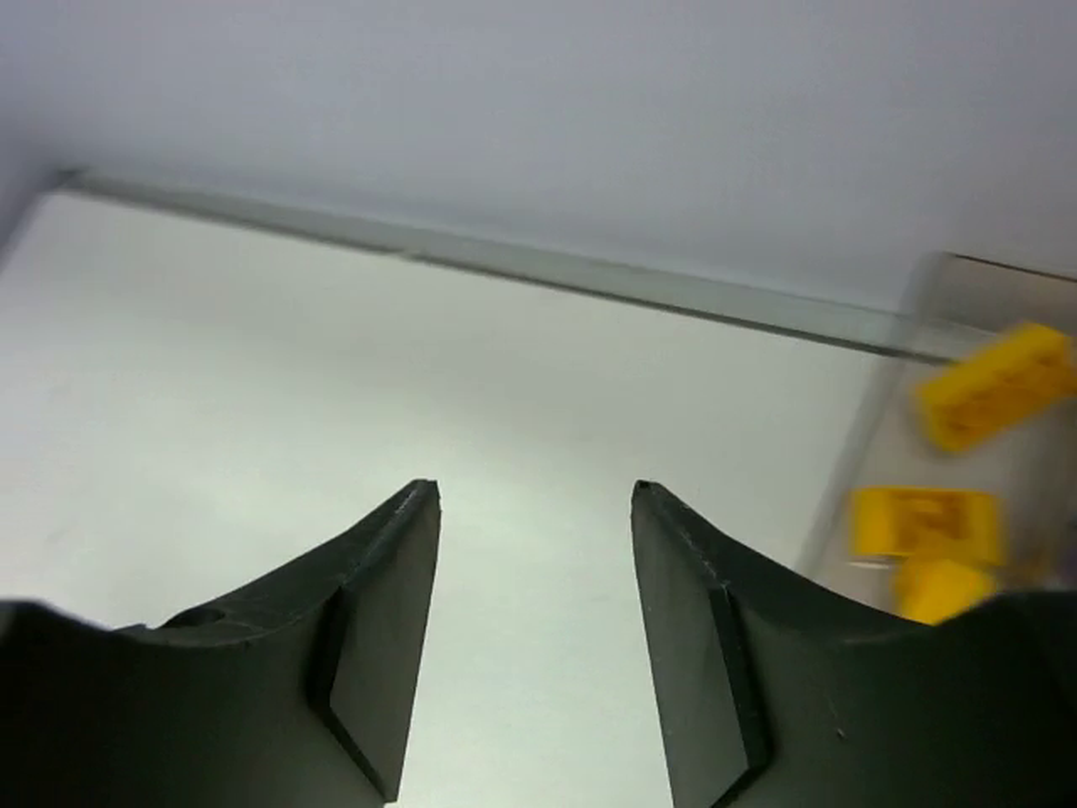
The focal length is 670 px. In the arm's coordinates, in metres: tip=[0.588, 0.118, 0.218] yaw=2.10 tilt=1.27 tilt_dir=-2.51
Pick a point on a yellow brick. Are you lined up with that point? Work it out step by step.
Yellow brick: pixel (1018, 374)
Where the gripper would land if lowered vertically: (663, 599)
Gap right in the image ~ 0.167 m
Gap up in the image ~ 0.084 m
Image right, in the arm's axes = (cos(yaw), sin(yaw)) = (cos(2.10), sin(2.10)) = (-0.505, 0.863)
Image up, in the arm's axes = (-sin(yaw), cos(yaw)) = (-0.863, -0.505)
Move = gap right * image right + gap up * image up = 0.167 * (-0.505, 0.863) + 0.084 * (-0.863, -0.505) = (-0.157, 0.102) m
Goal = tip + move = (0.588, 0.118) + (-0.157, 0.102) = (0.431, 0.220) m
Distance to move = sqrt((-0.157)**2 + 0.102**2) = 0.187 m
Lined up (within 0.02 m)? 0.187 >= 0.02, so no
